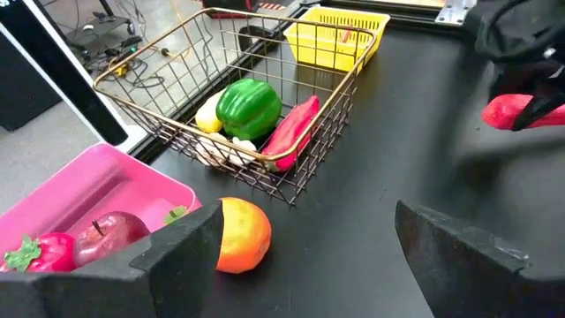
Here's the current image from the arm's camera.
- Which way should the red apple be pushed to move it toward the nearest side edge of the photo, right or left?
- left
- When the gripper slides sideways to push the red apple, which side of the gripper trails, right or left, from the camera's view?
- right
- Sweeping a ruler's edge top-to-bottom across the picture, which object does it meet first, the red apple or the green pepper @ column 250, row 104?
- the green pepper
